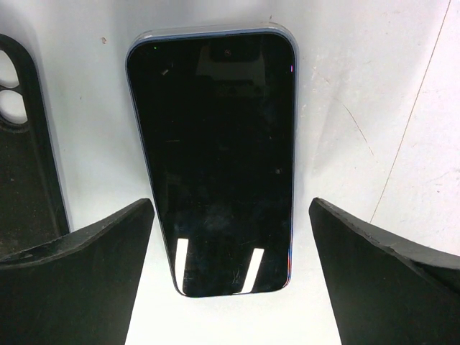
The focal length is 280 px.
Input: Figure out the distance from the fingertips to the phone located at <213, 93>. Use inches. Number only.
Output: 2.2
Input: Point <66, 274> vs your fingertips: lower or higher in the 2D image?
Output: lower
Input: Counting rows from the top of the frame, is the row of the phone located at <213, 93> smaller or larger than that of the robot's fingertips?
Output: smaller
